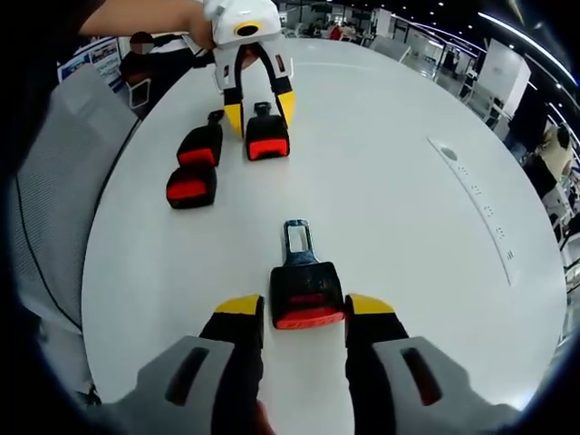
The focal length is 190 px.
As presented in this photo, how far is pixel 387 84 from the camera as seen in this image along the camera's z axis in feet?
1.44

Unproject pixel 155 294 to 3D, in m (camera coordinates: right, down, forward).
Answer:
(-0.131, 0.072, 0.135)

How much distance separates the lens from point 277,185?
20.7 cm

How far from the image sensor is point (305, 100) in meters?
0.32

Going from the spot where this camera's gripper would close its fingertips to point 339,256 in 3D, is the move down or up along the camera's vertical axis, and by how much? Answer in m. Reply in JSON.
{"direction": "up", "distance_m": 0.027}

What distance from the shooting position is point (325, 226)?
0.18 meters

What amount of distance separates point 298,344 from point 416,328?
4.31 inches

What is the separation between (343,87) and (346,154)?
271 mm

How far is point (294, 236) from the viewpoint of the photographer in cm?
16.7

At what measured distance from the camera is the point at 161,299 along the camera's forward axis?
134 millimetres

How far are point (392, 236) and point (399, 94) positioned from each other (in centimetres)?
47.1

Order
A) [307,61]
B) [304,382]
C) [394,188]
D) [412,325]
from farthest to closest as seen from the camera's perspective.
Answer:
1. [307,61]
2. [394,188]
3. [412,325]
4. [304,382]

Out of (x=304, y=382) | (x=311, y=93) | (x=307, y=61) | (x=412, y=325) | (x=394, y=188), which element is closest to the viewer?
(x=304, y=382)

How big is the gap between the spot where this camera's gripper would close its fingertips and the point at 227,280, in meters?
0.07

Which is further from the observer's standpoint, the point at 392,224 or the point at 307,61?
the point at 307,61

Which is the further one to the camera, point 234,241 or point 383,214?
point 383,214

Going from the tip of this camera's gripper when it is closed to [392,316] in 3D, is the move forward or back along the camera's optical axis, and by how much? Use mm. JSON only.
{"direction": "back", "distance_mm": 49}

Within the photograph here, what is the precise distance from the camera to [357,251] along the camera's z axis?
17.0cm

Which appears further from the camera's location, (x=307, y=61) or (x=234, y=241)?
(x=307, y=61)

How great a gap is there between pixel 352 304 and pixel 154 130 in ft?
1.42

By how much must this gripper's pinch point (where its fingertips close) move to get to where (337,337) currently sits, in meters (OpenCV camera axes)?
(0.030, 0.033, 0.004)

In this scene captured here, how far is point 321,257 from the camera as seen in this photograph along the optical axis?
0.17 meters

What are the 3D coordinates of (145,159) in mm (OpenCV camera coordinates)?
(-244, -94, 233)

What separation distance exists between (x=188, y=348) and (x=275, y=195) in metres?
0.16

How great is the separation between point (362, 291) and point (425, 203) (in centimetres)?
14.8

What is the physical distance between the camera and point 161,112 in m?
0.33

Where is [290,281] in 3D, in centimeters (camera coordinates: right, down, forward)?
(-0.3, 4.2, 12.2)
